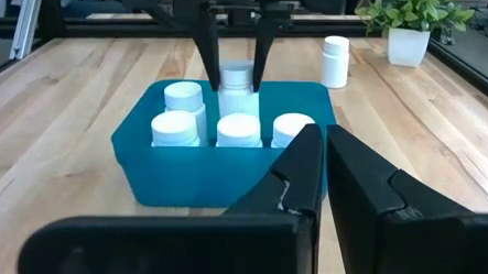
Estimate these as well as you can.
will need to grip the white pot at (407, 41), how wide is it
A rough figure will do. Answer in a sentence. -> The physical width of the white pot at (407, 41) comes out to 6 cm.
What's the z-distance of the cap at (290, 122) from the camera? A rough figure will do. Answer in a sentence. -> The cap at (290, 122) has a depth from the camera of 30 cm.
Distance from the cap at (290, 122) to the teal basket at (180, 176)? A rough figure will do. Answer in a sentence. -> A string stretched from the teal basket at (180, 176) to the cap at (290, 122) would measure 10 cm.
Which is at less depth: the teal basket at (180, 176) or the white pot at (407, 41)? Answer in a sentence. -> Checking the teal basket at (180, 176) against the white pot at (407, 41), the one with less depth is the teal basket.
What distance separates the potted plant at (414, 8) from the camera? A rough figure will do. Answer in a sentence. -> Seen from the camera, the potted plant at (414, 8) lies at a depth of 58 cm.
